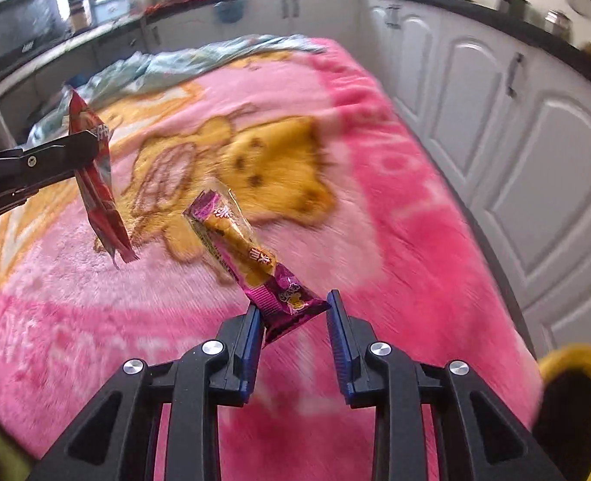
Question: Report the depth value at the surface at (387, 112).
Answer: 26.0 cm

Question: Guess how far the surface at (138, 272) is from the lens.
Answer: 16.3 cm

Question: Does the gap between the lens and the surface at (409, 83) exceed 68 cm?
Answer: yes

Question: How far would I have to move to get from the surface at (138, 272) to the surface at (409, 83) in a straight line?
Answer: 122.7 cm

